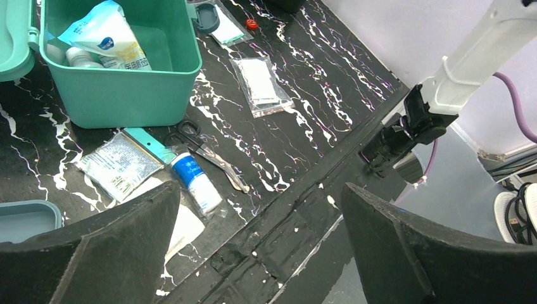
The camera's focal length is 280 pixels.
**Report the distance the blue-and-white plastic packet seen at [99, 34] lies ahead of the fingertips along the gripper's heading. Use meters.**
About 0.244 meters.

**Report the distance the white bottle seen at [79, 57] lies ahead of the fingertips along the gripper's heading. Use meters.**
About 0.241 meters.

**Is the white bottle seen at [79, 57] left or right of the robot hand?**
Left.

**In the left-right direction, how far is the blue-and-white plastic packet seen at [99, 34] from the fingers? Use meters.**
Left by 0.199 meters.

